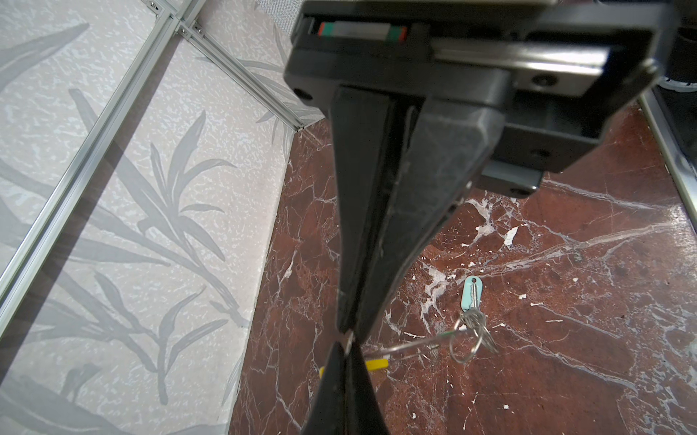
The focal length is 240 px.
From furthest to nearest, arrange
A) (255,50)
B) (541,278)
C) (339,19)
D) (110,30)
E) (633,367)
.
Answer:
1. (255,50)
2. (110,30)
3. (541,278)
4. (633,367)
5. (339,19)

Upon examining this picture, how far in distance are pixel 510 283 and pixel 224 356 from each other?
609mm

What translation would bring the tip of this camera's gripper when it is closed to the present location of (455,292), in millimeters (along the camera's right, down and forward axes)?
(154, 50, 255)

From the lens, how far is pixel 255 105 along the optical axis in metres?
0.751

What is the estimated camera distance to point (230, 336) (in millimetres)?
593

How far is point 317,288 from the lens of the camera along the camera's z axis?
50.9cm

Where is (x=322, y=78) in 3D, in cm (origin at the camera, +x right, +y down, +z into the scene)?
(-0.8, -4.2, 8.0)

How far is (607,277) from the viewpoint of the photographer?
0.263 m

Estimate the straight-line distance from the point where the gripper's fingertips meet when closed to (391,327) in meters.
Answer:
0.321

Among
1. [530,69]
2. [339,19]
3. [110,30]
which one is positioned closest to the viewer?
[530,69]

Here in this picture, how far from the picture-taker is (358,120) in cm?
7.6

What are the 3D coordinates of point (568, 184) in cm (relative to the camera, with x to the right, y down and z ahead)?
(28.3, -3.8, 31.3)

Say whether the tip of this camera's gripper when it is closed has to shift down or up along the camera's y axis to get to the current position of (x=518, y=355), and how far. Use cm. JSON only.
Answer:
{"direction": "down", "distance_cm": 10.1}

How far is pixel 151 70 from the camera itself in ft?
1.690

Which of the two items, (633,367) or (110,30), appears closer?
(633,367)

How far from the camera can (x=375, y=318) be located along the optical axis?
0.084 metres

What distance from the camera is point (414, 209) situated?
0.071m

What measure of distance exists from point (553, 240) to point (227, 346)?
26.21 inches

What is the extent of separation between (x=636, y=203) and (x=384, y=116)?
1.203ft

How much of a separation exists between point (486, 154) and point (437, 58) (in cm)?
2.9

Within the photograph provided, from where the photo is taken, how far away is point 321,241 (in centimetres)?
55.2

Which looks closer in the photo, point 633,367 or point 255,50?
point 633,367

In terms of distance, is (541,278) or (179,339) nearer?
(541,278)

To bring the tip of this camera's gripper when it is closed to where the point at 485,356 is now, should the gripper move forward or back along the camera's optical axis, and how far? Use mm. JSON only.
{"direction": "forward", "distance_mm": 209}

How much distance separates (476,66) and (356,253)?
0.061m

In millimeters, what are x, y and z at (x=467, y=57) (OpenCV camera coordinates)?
(32, -40, 66)

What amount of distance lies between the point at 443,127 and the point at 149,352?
0.639m
